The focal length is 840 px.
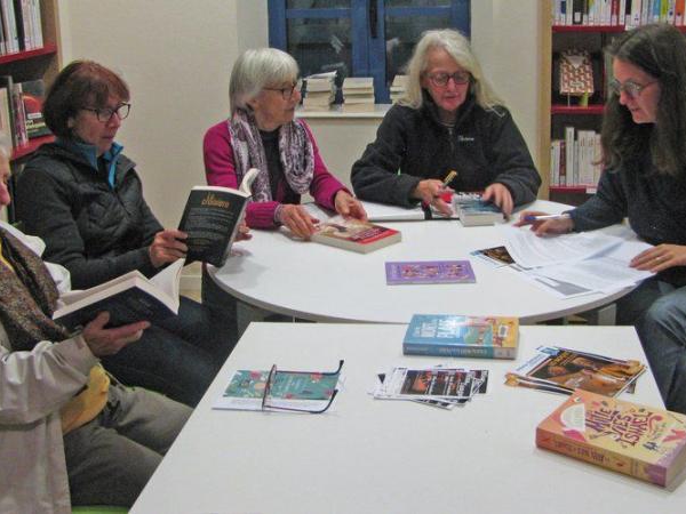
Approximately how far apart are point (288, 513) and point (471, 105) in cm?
212

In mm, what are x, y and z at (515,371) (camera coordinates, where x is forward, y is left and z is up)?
(1533, -315, -210)

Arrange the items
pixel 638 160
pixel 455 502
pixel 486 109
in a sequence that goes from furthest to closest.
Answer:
1. pixel 486 109
2. pixel 638 160
3. pixel 455 502

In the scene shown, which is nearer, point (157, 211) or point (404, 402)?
point (404, 402)

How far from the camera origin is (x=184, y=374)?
2106mm

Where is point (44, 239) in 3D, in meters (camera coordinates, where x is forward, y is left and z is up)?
(2.15, 0.77, 0.05)

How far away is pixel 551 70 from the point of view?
3864mm

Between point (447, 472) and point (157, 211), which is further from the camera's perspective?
point (157, 211)

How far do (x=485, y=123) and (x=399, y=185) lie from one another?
16.9 inches

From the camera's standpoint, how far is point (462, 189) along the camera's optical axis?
3.07 meters

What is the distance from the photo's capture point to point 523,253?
229cm

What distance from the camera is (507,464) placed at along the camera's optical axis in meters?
1.23

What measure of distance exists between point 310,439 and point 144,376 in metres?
0.89

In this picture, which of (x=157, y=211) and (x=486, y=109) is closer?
(x=486, y=109)

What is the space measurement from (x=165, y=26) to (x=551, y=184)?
1986 millimetres

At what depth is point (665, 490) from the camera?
115cm

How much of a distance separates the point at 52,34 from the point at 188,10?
2.12ft

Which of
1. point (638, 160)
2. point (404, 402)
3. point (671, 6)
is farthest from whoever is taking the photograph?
point (671, 6)

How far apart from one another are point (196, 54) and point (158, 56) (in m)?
0.18

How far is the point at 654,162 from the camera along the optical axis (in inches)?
90.1

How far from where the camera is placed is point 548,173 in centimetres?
396

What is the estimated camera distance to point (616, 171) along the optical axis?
247 centimetres

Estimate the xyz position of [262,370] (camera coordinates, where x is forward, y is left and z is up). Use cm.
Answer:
(157, 15, -21)
